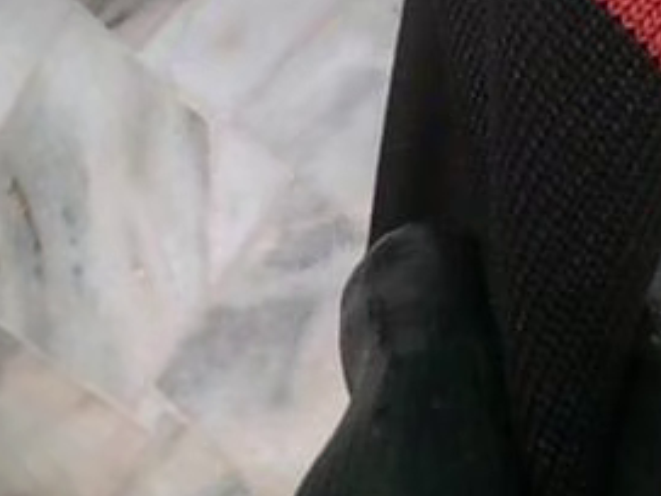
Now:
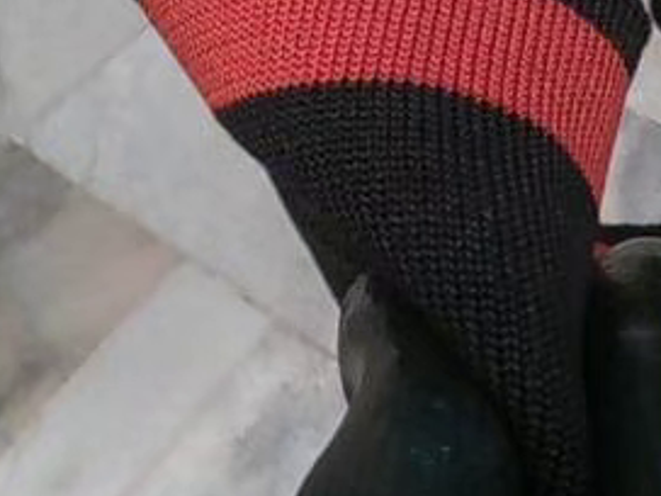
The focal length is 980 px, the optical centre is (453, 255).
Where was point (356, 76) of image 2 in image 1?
moved
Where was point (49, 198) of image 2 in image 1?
out of view
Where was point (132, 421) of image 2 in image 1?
out of view
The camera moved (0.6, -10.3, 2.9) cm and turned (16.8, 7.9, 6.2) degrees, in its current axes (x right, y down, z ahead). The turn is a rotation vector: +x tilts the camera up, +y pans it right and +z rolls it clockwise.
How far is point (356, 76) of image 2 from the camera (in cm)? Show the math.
Match in image 1: it moved, so can't triangulate
Depth by eye ~ 7.7 cm
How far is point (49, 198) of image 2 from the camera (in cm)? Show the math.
Match in image 1: out of view, so can't triangulate
Depth by eye ~ 91.2 cm
